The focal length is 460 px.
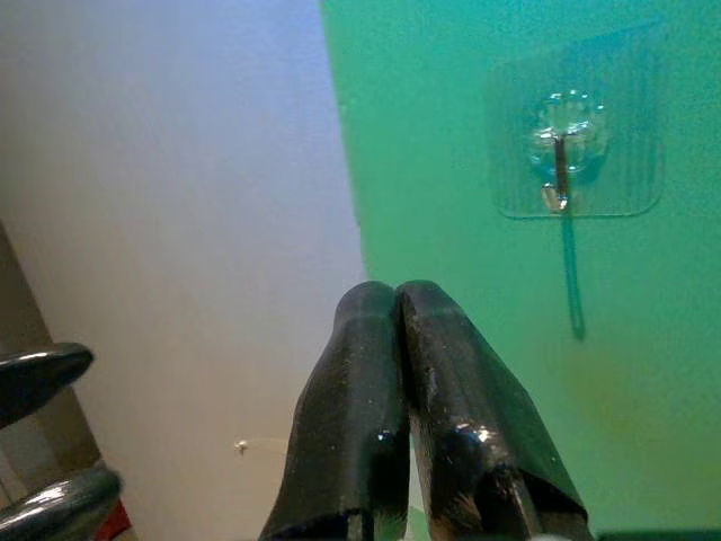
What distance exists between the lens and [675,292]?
0.469ft

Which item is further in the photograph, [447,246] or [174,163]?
[174,163]

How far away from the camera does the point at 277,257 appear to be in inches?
11.05

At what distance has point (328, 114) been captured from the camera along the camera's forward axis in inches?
8.50

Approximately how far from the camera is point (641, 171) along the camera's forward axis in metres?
0.139

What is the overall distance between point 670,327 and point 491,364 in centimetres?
11.2

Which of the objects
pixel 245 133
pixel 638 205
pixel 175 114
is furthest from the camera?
pixel 175 114

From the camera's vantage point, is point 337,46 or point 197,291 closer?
point 337,46

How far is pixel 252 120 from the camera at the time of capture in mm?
255

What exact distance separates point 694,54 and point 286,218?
0.639 ft

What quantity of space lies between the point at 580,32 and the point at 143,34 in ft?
0.900

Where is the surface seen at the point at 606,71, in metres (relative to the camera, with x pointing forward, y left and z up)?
(0.137, -0.074, 0.058)

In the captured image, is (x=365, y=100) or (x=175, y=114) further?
(x=175, y=114)

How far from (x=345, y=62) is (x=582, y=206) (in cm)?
11.5

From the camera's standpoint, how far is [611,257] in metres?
0.152

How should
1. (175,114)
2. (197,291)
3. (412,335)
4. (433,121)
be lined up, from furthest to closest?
(197,291), (175,114), (433,121), (412,335)

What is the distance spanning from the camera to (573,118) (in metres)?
0.147

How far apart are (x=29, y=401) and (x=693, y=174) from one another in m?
0.265

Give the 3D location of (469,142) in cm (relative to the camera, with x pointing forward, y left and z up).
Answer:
(17.2, -4.1, 4.6)

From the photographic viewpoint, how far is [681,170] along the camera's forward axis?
13.3 cm

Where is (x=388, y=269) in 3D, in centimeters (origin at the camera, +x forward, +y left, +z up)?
(21.8, -1.3, -0.2)

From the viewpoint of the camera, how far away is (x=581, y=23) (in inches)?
5.40

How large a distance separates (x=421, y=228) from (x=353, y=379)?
141 millimetres
